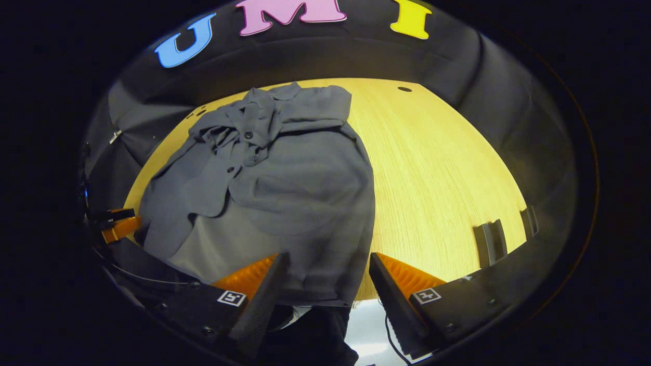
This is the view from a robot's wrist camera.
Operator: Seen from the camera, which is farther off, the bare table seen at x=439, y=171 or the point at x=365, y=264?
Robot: bare table seen at x=439, y=171
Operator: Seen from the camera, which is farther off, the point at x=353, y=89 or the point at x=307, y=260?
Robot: point at x=353, y=89
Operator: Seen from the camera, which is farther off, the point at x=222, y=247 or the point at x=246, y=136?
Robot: point at x=246, y=136
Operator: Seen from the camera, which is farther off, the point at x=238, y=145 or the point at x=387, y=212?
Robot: point at x=238, y=145
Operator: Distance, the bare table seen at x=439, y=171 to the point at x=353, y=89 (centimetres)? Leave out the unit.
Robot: 43.9
